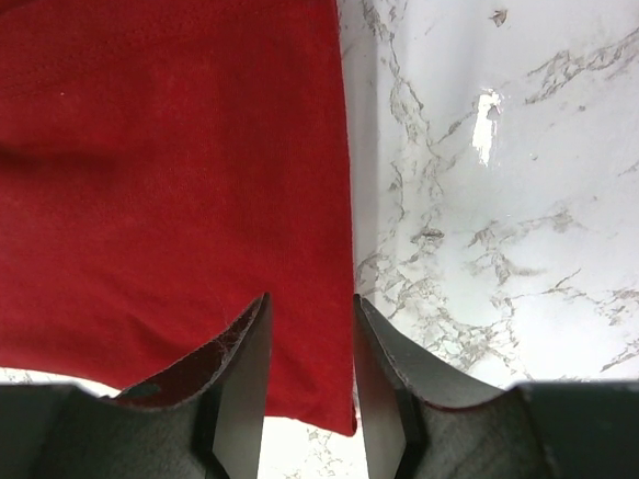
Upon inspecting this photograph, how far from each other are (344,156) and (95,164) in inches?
4.26

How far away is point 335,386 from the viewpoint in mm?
215

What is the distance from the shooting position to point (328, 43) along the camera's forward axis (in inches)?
5.75

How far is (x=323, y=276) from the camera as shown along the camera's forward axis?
0.19 metres

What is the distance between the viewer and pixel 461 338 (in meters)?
0.20

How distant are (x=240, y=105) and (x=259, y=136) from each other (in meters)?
0.01

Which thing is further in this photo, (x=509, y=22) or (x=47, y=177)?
(x=47, y=177)

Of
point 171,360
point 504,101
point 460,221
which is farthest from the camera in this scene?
point 171,360

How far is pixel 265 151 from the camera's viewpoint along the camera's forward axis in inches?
6.58

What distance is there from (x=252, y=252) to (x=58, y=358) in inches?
6.04

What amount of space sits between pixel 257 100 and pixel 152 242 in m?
0.08

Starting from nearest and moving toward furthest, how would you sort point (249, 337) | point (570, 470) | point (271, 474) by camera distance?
1. point (570, 470)
2. point (249, 337)
3. point (271, 474)

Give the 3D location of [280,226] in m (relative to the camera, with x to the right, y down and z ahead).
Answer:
(-0.017, -0.005, 0.180)

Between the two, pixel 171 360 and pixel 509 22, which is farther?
pixel 171 360

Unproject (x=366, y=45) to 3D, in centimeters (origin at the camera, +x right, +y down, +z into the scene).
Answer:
(1.7, -6.9, 15.2)

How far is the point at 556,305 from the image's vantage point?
0.582 feet

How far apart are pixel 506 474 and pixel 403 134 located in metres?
0.14

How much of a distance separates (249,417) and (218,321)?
0.389 feet

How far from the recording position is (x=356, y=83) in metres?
0.16

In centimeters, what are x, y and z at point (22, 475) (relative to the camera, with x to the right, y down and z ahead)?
(-2.1, 1.7, 3.0)

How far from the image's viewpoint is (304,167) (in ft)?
0.55

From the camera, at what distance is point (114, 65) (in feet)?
0.54

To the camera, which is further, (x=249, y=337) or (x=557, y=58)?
(x=557, y=58)
